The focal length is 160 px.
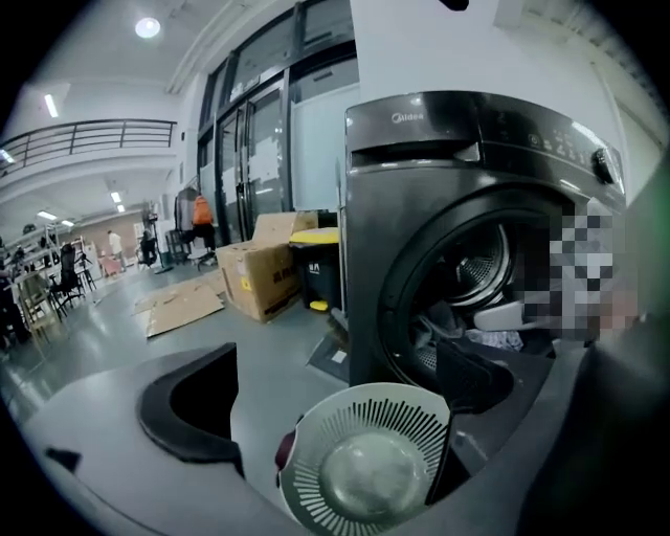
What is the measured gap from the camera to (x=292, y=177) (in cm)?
154.0

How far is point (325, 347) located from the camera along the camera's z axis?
736mm

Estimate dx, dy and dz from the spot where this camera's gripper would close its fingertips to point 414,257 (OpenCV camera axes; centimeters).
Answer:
(10.8, -6.9, 12.3)

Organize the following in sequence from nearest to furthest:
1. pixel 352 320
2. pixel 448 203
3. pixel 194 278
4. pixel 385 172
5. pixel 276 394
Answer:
pixel 448 203 < pixel 385 172 < pixel 352 320 < pixel 276 394 < pixel 194 278

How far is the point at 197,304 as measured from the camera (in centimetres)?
110.6

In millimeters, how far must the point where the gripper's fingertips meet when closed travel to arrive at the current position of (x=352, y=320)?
220

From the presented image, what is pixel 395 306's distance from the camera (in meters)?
0.276

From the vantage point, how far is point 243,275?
864 millimetres

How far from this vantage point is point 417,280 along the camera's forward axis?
0.802ft

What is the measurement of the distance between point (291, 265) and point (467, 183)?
1096mm

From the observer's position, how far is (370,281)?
0.275 meters

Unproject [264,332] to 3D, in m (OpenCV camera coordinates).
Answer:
(-0.449, 0.395, 0.864)

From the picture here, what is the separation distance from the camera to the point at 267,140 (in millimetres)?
1498

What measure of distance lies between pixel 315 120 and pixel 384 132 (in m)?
1.668

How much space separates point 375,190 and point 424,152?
9.1 centimetres

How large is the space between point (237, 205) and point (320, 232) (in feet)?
5.926

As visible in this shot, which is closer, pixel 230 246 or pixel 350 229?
pixel 350 229

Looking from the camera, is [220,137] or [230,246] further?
[220,137]

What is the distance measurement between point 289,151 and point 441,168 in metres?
1.786

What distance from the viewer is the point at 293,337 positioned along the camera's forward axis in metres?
0.835

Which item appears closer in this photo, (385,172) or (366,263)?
(385,172)

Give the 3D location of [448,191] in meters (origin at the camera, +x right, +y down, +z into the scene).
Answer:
(0.145, -0.101, 0.175)

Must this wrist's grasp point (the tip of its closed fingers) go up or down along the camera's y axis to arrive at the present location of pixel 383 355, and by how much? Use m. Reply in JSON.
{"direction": "down", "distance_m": 0.136}

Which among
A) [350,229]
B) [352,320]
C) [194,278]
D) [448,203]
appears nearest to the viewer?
[448,203]

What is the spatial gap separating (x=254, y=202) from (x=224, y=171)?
0.995 meters

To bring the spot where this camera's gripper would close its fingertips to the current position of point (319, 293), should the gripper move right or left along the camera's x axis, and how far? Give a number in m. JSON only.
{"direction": "left", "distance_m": 0.135}

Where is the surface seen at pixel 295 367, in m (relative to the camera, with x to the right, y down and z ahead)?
(-0.197, 0.462, 0.639)
